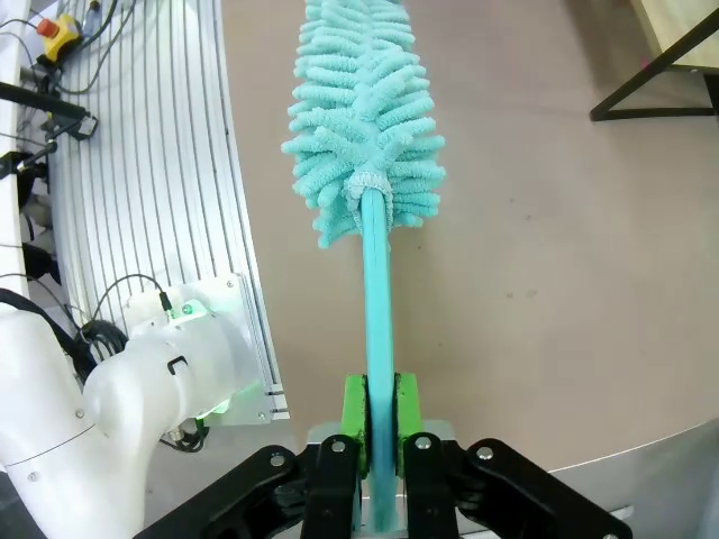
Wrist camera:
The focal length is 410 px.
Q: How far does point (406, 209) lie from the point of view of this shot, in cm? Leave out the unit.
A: 18.1
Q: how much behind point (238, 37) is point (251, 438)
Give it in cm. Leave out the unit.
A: 22.8
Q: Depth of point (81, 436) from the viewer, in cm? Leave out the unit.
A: 28.0
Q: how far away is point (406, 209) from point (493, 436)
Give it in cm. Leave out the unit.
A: 35.4
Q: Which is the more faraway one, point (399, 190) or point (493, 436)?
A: point (493, 436)
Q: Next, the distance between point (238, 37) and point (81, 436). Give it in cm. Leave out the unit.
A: 46.8
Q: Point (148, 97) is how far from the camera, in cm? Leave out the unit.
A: 59.0
